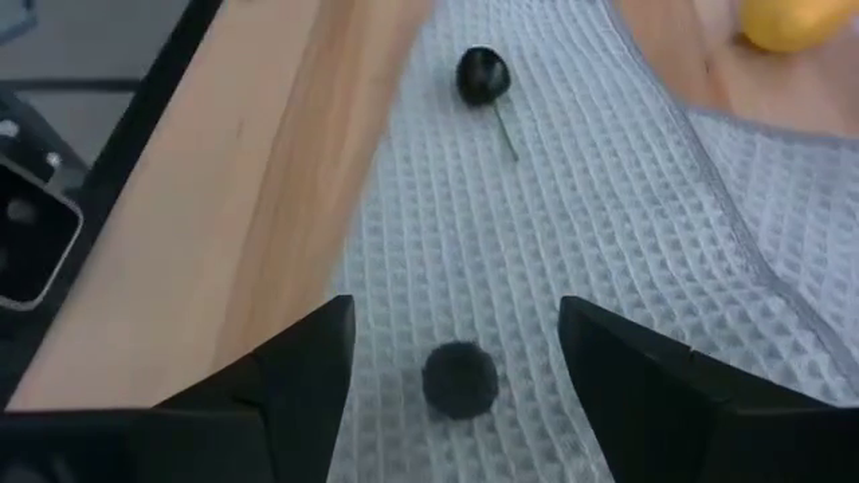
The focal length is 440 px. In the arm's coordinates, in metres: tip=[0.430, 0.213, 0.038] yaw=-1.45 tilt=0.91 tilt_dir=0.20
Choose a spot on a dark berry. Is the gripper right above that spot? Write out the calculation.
Dark berry: pixel (459, 380)
Where the gripper would land: (471, 341)
Error right in the picture: about -0.004 m
Error up in the picture: about -0.012 m
Picture right, in the arm's axes = (cos(yaw), sin(yaw)) = (cos(-1.45), sin(-1.45)) = (0.121, -0.993)
Picture up, in the arm's axes = (-sin(yaw), cos(yaw)) = (0.993, 0.121)
Move = error right * picture right + error up * picture up = -0.004 * (0.121, -0.993) + (-0.012) * (0.993, 0.121) = (-0.012, 0.003) m
New position = tip + move = (0.430, 0.213) + (-0.012, 0.003) = (0.418, 0.216) m
Distance to move = sqrt((-0.012)^2 + 0.003^2) = 0.012 m
Lined up (within 0.02 m)? 0.012 < 0.02, so yes
